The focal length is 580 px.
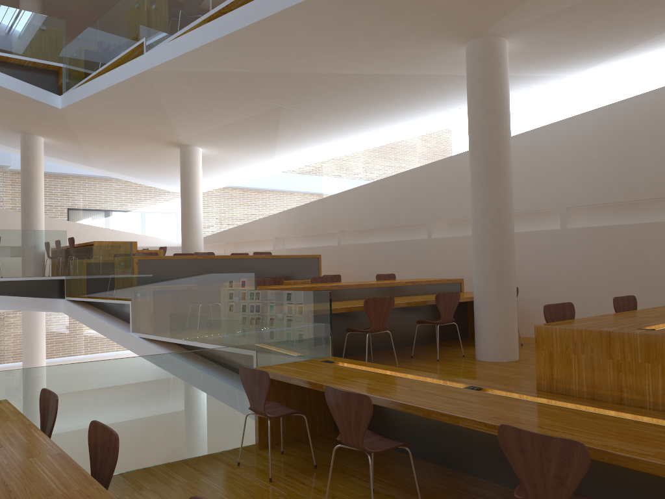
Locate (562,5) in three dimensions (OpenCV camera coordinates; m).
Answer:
(2.04, -2.16, 5.10)

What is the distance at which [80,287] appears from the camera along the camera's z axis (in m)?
9.09

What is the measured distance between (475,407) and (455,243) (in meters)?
5.65

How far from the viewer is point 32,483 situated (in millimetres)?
2065

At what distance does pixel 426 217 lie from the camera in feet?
29.2

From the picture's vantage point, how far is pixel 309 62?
6.77m

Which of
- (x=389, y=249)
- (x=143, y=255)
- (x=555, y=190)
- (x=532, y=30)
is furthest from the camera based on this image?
(x=389, y=249)

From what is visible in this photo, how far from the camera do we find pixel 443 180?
863cm

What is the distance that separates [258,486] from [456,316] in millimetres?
4466

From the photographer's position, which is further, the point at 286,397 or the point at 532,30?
the point at 532,30

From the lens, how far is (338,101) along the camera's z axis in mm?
8231

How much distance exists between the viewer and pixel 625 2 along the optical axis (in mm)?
5051

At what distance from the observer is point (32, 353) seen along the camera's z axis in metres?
11.6

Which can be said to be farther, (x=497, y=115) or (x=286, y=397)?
(x=497, y=115)

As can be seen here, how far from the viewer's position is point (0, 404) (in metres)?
3.35

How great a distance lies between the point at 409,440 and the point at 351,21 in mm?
3813

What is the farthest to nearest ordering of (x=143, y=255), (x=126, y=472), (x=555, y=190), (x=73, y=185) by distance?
(x=73, y=185), (x=143, y=255), (x=555, y=190), (x=126, y=472)

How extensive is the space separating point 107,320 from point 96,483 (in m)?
6.76

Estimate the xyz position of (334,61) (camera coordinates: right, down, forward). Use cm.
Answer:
(2, -219, 672)

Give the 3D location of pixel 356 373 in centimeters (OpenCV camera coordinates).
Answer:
(17, 87, 402)

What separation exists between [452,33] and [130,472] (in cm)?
482

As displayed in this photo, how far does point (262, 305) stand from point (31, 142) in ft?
28.4

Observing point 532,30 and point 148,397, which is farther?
point 532,30
